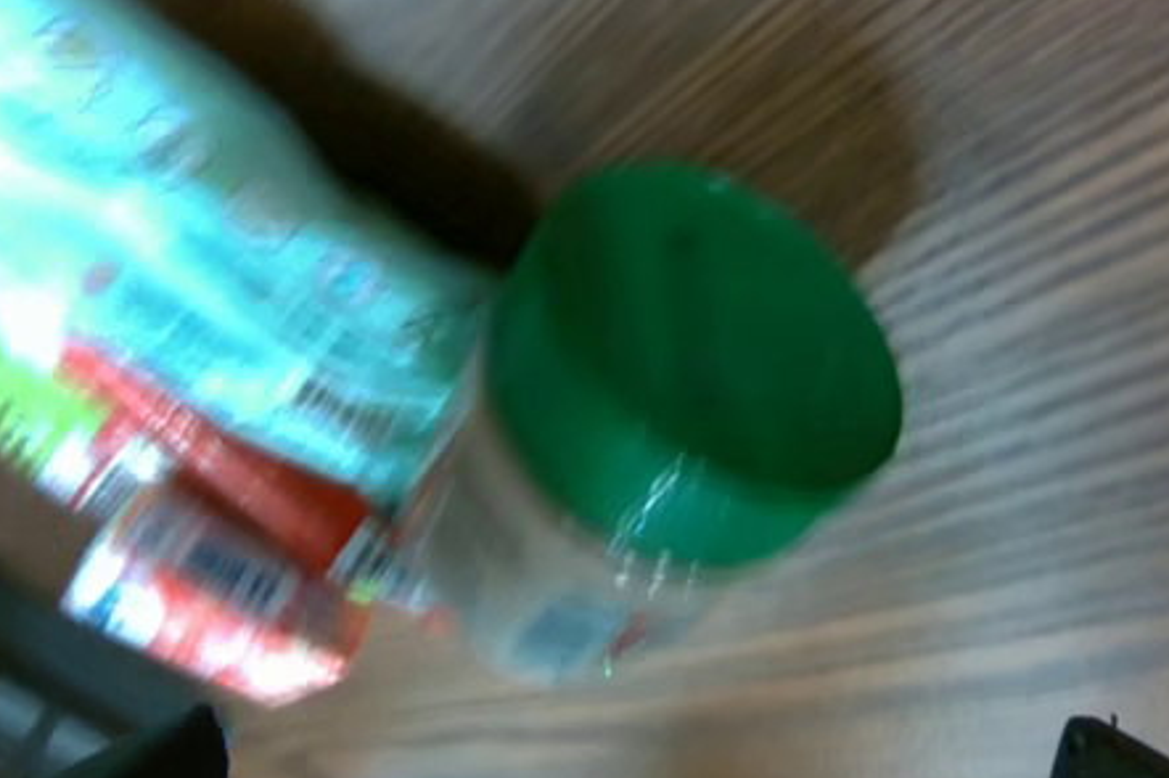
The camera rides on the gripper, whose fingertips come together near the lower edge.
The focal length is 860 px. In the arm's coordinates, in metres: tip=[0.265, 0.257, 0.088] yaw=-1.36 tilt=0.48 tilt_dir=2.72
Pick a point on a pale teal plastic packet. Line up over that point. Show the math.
Pale teal plastic packet: at (136, 213)
Going straight down, the gripper lands at: (709, 526)
Gap right in the picture ≈ -0.117 m
Gap up in the picture ≈ 0.008 m
Picture right, in the arm's axes = (cos(yaw), sin(yaw)) = (cos(-1.36), sin(-1.36)) = (0.209, -0.978)
Picture up, in the arm's axes = (-sin(yaw), cos(yaw)) = (0.978, 0.209)
Move = gap right * picture right + gap up * picture up = -0.117 * (0.209, -0.978) + 0.008 * (0.978, 0.209) = (-0.017, 0.116) m
New position = tip + move = (0.265, 0.257) + (-0.017, 0.116) = (0.248, 0.373) m
Length of the move = sqrt((-0.017)^2 + 0.116^2) = 0.117 m
Already lined up (within 0.02 m)? 0.117 >= 0.02, so no
